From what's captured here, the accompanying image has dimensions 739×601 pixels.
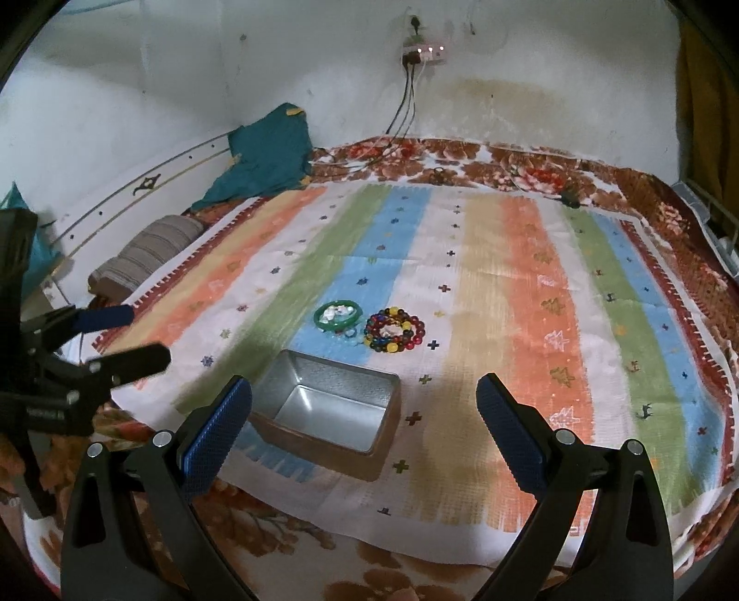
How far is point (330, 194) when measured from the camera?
0.828m

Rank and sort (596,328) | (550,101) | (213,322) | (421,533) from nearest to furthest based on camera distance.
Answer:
1. (421,533)
2. (596,328)
3. (213,322)
4. (550,101)

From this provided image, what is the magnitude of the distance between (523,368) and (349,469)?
0.817 feet

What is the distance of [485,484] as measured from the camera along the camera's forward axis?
21.8 centimetres

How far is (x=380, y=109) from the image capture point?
3.133ft

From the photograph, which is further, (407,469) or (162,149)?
(162,149)

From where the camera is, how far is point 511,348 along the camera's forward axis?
0.352m

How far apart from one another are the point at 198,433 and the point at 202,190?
130.1 centimetres

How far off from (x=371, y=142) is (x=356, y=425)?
42.89 inches

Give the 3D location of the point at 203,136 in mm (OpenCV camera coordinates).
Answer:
(-770, -772, 995)

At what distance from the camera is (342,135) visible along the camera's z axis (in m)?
1.081

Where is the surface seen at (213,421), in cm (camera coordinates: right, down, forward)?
(-5.0, 3.8, 7.6)

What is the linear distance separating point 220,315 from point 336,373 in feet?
0.960

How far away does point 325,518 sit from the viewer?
19.0 centimetres

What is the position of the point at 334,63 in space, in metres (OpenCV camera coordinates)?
(-0.139, -0.980, 0.853)

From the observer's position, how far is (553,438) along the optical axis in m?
0.065

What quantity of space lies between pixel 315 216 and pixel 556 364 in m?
0.642

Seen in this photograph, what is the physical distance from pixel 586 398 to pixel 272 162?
1.159 meters

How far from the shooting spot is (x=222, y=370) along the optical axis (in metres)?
0.374

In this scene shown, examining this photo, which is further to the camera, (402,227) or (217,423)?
(402,227)

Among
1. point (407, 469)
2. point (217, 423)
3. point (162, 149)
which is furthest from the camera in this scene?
point (162, 149)

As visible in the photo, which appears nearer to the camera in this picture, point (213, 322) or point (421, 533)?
point (421, 533)

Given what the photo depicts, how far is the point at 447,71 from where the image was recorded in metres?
0.759
